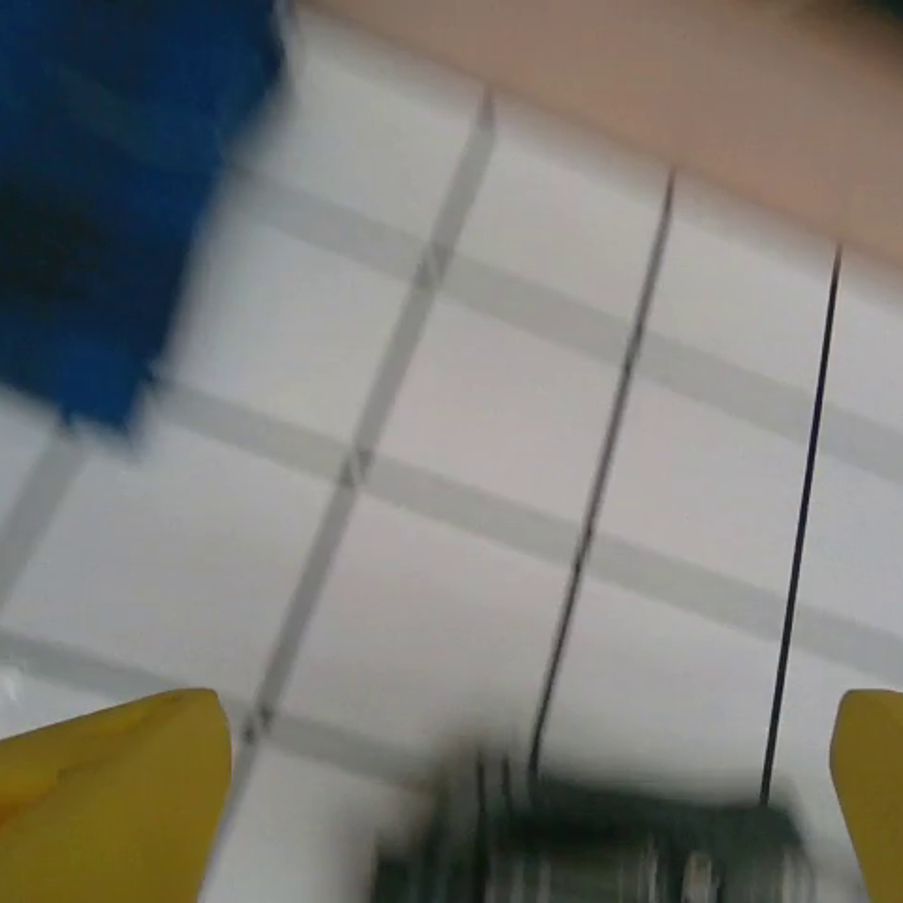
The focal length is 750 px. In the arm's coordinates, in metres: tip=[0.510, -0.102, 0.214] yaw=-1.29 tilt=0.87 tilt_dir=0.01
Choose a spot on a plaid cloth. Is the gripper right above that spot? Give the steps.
Plaid cloth: at (514, 836)
Spot straight below the gripper: (362, 737)
Error right in the picture ≈ 0.050 m
Error up in the picture ≈ -0.032 m
Picture right, in the arm's axes = (cos(yaw), sin(yaw)) = (cos(-1.29), sin(-1.29)) = (0.277, -0.961)
Picture up, in the arm's axes = (-sin(yaw), cos(yaw)) = (0.961, 0.277)
Move = error right × picture right + error up × picture up = 0.050 × (0.277, -0.961) + (-0.032) × (0.961, 0.277) = (-0.017, -0.057) m
Target = tip + move = (0.510, -0.102) + (-0.017, -0.057) = (0.493, -0.159) m
Length of the move = √((-0.017)² + (-0.057)²) = 0.059 m
Lined up (within 0.02 m)? 0.059 ≥ 0.02, so no
